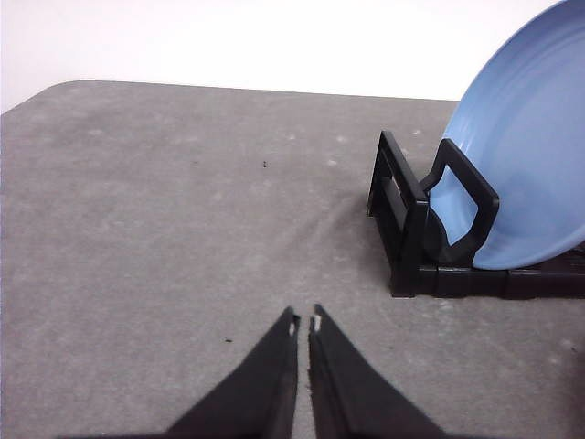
The surface at (560, 60) is how far from the camera? In centimetres, please.
=> 30.9
Tell me the distance from the viewpoint to the surface at (129, 425). In centimetres, please.
=> 20.7
Next, the distance between the surface at (545, 334) and the surface at (527, 330). In centimetres, please.
=> 1.1
Compute the depth of the surface at (428, 289) in camera coordinates. In centimetres, please.
=> 29.9
Out of the surface at (369, 247) and the surface at (545, 334), which one is the farther away?
=> surface at (369, 247)
Please tell me the depth of the surface at (496, 354) as seen from the camera. In centimetres, please.
=> 25.9
